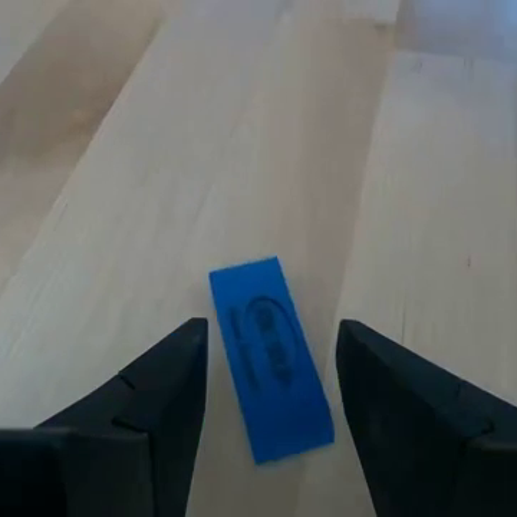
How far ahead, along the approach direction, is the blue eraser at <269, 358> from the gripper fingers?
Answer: 0.7 centimeters
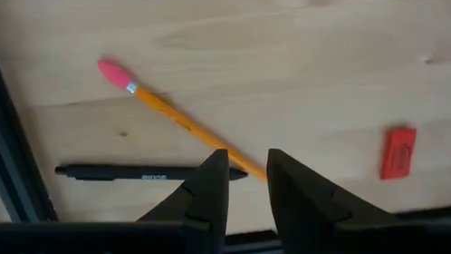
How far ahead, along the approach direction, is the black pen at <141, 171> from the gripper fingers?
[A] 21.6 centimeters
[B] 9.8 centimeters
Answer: B
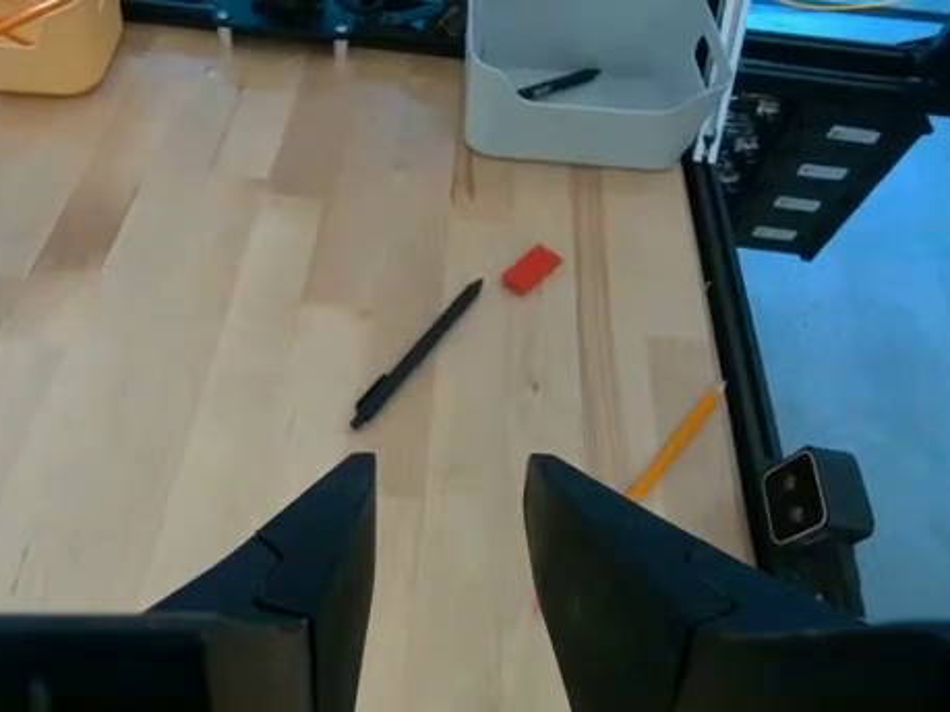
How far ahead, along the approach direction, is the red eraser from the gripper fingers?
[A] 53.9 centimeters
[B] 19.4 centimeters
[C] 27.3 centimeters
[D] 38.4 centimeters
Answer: D
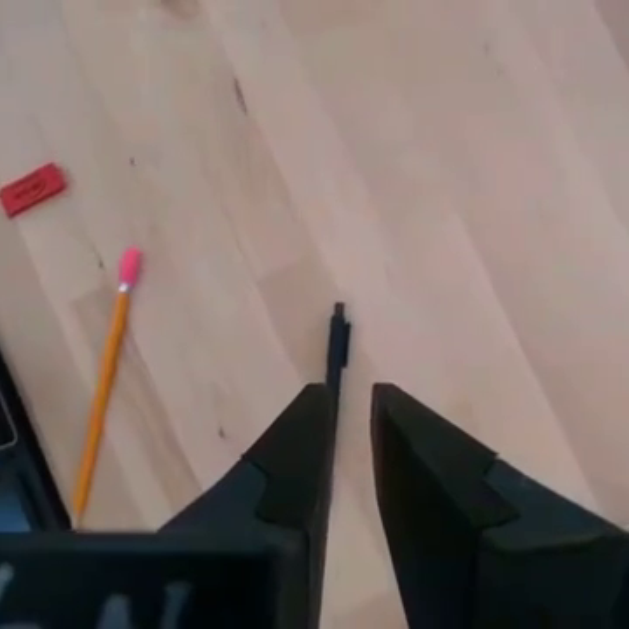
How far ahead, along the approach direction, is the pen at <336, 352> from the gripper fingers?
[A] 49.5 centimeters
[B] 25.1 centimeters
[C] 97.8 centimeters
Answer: B
